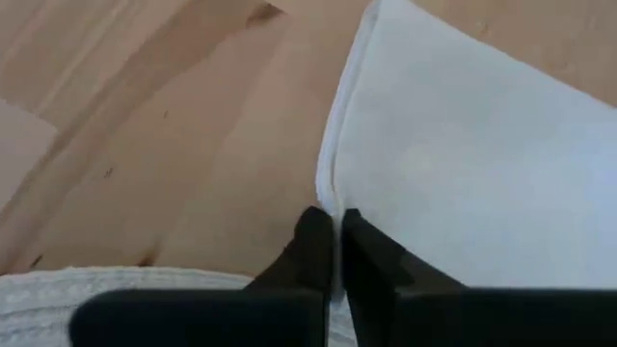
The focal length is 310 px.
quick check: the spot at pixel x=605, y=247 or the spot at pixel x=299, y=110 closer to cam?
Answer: The spot at pixel x=299, y=110.
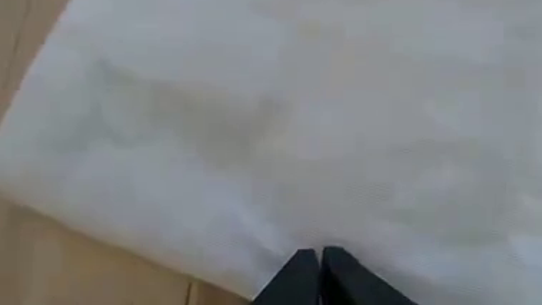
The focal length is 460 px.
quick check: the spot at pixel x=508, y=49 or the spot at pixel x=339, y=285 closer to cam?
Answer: The spot at pixel x=339, y=285.
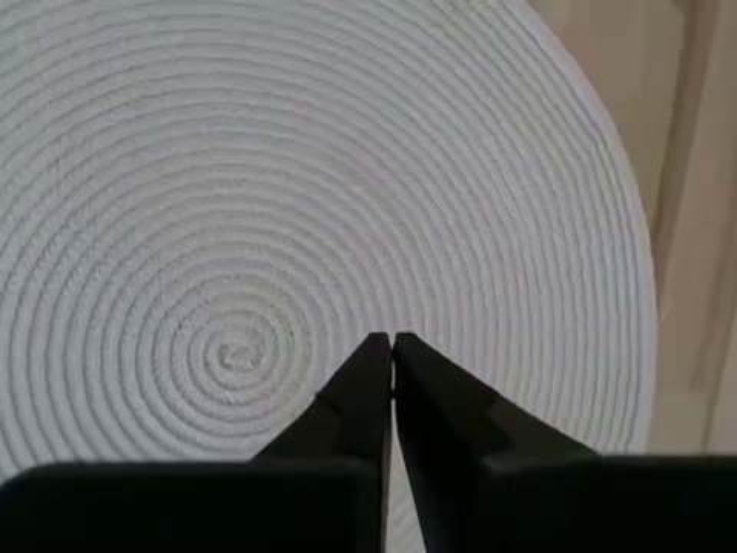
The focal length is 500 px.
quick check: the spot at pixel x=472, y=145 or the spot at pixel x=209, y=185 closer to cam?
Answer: The spot at pixel x=209, y=185.
